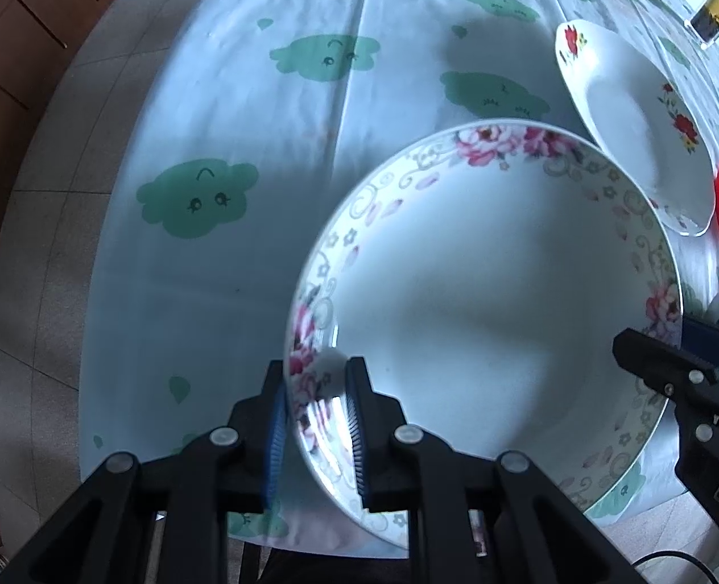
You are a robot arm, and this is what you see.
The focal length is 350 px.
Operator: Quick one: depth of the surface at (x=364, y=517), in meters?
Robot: That's 0.111 m.
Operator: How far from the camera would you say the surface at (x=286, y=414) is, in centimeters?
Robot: It's about 10.3 cm away.
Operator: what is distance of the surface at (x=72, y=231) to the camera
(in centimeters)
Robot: It's roughly 96.1 cm from the lens.
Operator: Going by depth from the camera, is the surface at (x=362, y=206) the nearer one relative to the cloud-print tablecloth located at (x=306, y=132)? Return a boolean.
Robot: true
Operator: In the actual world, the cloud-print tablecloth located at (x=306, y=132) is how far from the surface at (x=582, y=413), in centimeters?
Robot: About 20.2 cm, straight-line.
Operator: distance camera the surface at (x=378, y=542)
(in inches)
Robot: Maybe 5.8 in.
